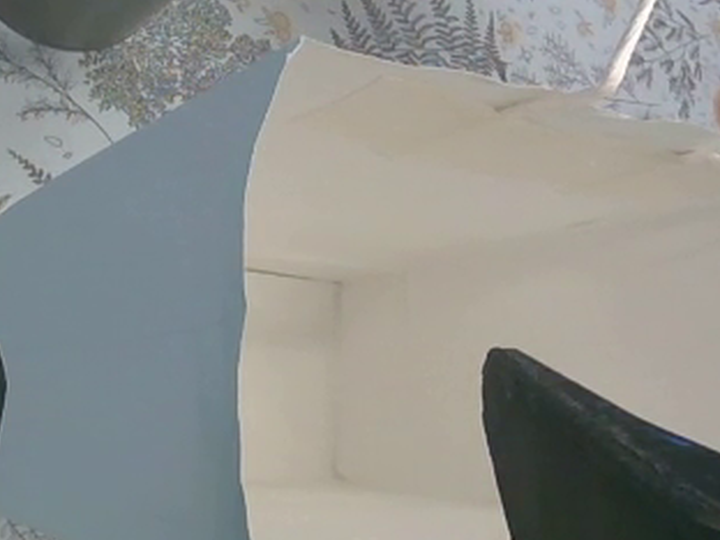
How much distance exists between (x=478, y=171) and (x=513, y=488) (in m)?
0.15

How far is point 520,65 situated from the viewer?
621 millimetres

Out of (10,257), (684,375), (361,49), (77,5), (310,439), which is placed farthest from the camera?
(361,49)

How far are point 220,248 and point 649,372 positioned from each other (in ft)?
0.68

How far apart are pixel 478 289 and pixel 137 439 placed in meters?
0.24

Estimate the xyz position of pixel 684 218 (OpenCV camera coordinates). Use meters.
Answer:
(0.108, -0.018, 0.319)

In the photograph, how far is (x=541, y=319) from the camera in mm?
377

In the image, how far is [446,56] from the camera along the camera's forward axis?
22.74 inches

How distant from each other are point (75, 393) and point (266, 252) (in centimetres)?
24.5

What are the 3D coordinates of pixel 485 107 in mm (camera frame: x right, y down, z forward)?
(29, -39, 220)

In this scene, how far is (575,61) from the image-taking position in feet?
2.15

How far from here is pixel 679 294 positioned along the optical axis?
32.2cm

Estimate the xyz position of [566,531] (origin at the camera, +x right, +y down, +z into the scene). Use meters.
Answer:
(0.025, 0.032, 0.115)

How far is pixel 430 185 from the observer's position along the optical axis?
11.63 inches

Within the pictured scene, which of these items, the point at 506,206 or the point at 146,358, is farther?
the point at 506,206

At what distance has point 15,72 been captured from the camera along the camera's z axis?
1.325 feet

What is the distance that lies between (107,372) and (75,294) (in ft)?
0.11

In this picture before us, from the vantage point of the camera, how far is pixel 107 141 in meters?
0.43

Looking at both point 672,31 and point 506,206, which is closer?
point 506,206

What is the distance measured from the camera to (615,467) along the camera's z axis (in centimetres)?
10.0

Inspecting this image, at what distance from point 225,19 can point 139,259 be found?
30.4cm

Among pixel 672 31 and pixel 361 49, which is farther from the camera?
pixel 672 31

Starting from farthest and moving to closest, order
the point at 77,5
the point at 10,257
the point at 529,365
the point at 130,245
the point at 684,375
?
the point at 77,5
the point at 684,375
the point at 10,257
the point at 130,245
the point at 529,365
